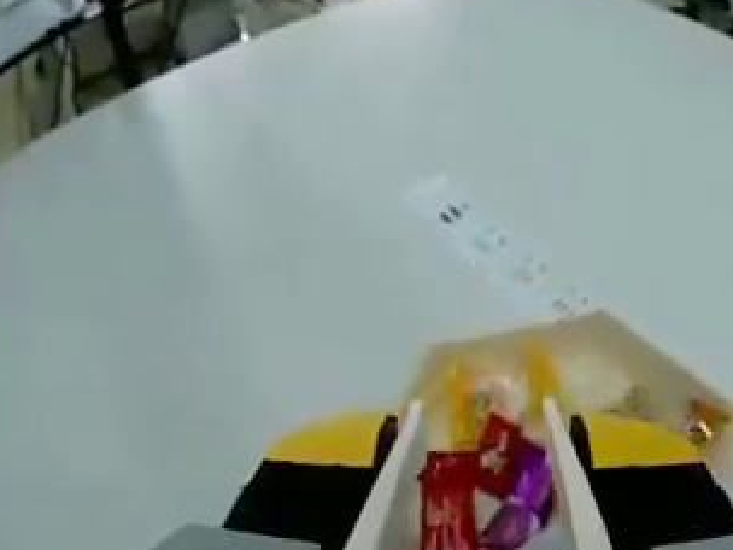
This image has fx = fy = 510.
> From this vantage point, how far off is the point at column 268, row 102?
A) 48 in B) 23 in C) 5 in D) 11 in
B) 23 in
> I'd like to know how much farther the point at column 223, row 80 is than the point at column 95, row 379 from where the camera is.
A) 46 in B) 28 in C) 11 in D) 17 in
C) 11 in
> Give the range difference of the point at column 729, row 15 relative to the point at column 657, row 307.
A) 81 in B) 389 in C) 37 in D) 178 in
C) 37 in
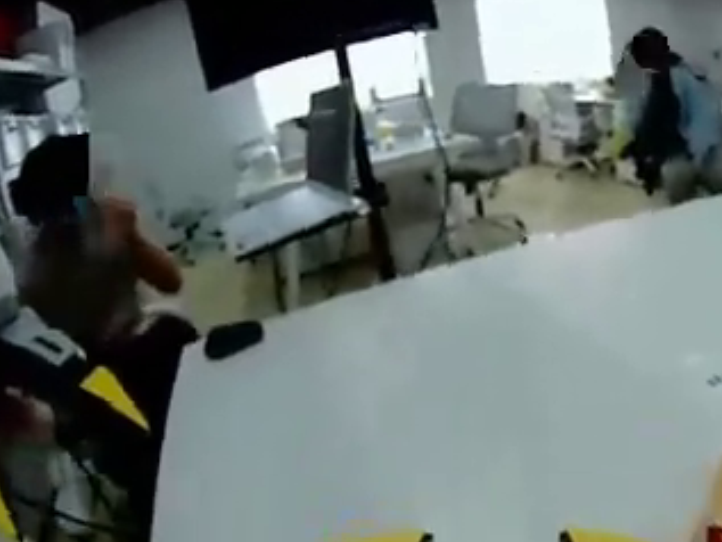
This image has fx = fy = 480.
> From this vantage point, how far off is the point at column 616, row 345?
A) 6 in B) 20 in C) 11 in
B) 20 in
> I'd like to know how much farther the point at column 388, row 308 is than the point at column 285, row 524 from where the camera is.
A) 14 in B) 7 in C) 4 in D) 2 in
A) 14 in
> Give the range difference of the point at column 224, row 94 relative to the point at column 524, row 329.
A) 140 in B) 238 in
A) 140 in
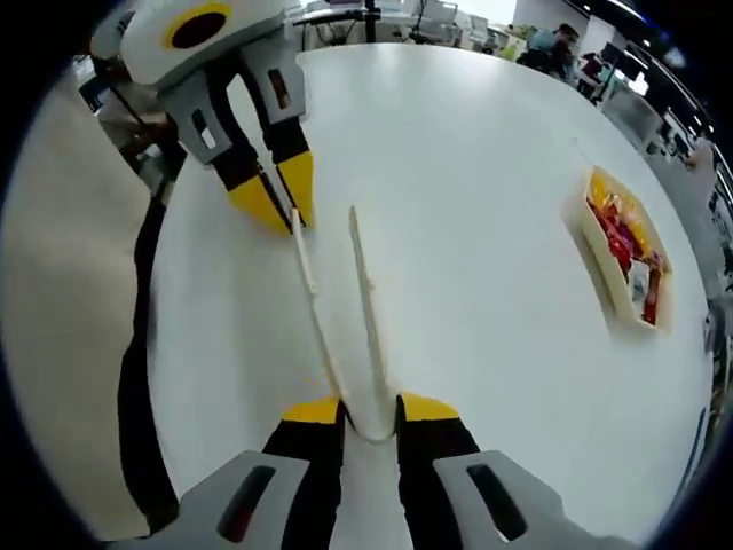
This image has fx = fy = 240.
> From this vantage point, how far off is the point at column 249, row 409?
A) 2 in B) 5 in C) 3 in D) 1 in
B) 5 in
